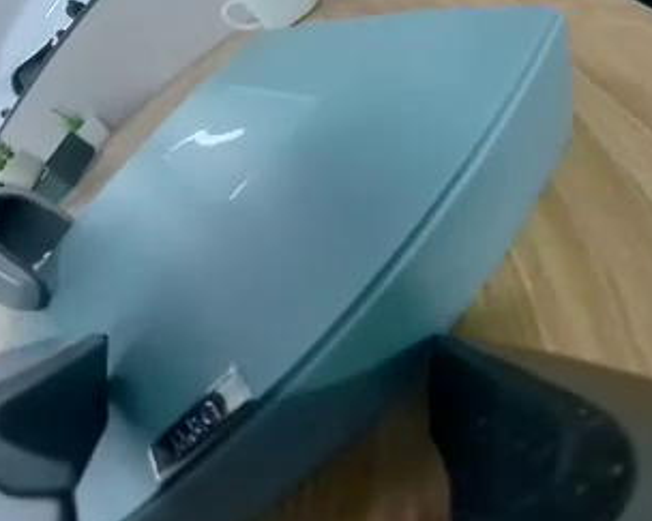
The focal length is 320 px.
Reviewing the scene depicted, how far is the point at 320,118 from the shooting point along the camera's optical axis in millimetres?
100

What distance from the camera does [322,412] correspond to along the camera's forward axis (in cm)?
8.0

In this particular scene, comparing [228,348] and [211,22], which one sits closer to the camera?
[228,348]

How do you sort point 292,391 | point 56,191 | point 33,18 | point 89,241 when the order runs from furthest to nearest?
point 33,18 → point 56,191 → point 89,241 → point 292,391

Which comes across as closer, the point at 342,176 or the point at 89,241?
the point at 342,176

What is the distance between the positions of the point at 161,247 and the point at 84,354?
50 mm

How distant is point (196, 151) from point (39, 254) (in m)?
0.231

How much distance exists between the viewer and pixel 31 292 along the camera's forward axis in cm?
15.1

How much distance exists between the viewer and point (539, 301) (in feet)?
0.353

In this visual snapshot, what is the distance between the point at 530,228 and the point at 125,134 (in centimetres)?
67.6

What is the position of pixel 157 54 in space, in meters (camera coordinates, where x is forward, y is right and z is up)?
(0.523, -0.349, 0.426)

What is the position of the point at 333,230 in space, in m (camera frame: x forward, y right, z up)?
(0.081, 0.002, 0.007)

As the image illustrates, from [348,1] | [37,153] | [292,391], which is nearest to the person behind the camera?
[292,391]

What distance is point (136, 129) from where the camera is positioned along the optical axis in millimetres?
498

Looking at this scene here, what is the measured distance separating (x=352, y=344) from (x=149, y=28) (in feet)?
2.345

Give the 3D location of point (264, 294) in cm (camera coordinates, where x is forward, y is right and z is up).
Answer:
(8.1, -1.5, -0.9)

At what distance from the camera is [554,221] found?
11.5 cm

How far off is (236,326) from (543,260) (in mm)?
107

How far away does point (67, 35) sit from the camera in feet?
1.432

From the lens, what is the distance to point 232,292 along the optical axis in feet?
0.283

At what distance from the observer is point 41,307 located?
15.9 cm

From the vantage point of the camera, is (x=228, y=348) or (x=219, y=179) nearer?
(x=228, y=348)

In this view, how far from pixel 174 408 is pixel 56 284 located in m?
0.142
